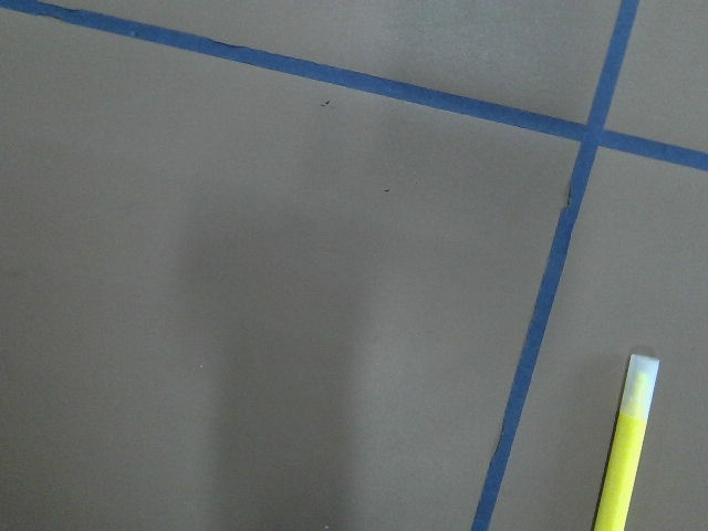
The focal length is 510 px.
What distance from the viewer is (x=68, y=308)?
0.33m

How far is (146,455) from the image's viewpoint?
33.6 cm

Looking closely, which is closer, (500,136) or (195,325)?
(500,136)

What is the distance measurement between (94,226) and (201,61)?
0.13m

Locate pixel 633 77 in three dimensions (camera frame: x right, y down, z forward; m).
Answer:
(0.164, -0.109, 0.300)

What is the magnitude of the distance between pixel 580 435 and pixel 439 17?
269mm

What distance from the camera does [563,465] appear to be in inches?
12.47

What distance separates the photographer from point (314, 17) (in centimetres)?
31.2

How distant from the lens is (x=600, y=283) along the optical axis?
12.15 inches

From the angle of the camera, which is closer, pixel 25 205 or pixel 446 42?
pixel 446 42

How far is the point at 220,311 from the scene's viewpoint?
1.072 ft

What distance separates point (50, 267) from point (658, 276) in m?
0.38

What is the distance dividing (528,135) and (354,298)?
144 millimetres

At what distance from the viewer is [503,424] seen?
31.8 centimetres

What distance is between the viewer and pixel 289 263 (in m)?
0.32

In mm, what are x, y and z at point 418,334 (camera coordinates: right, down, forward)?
(39, 44, 319)

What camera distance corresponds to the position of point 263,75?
316 mm

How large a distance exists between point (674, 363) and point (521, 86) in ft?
0.62

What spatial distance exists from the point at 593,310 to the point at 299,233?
186 mm

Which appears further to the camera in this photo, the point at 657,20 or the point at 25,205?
the point at 25,205

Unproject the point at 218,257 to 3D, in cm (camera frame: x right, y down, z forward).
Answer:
(-8.7, -0.4, 32.5)
